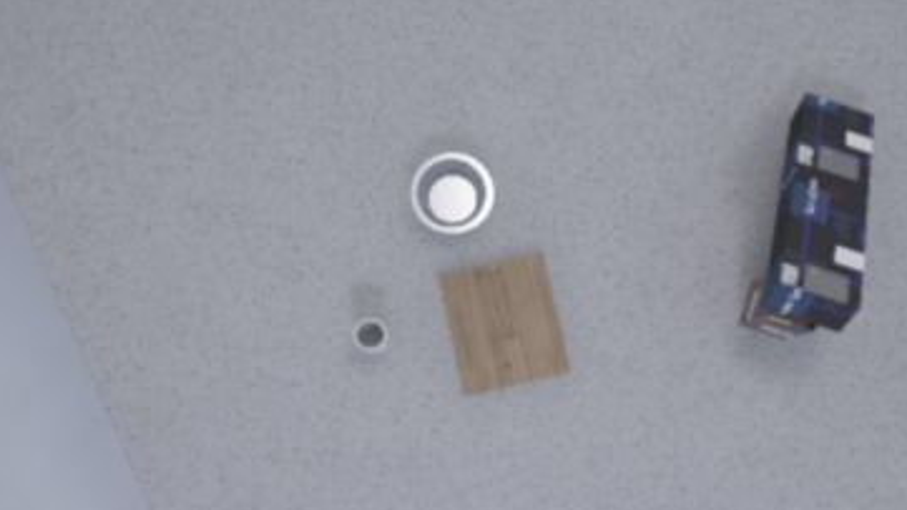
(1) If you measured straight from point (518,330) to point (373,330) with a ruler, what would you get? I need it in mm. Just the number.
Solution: 147
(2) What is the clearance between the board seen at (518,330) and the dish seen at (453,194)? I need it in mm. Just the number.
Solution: 37
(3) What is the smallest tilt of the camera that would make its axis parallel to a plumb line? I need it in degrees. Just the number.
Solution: 9
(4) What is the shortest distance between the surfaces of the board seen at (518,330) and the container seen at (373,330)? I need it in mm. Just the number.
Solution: 60
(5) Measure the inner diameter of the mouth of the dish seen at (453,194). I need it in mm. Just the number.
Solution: 71
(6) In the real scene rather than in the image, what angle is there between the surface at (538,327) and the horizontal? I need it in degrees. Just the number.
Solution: 0
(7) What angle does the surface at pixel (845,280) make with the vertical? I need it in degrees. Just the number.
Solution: 61
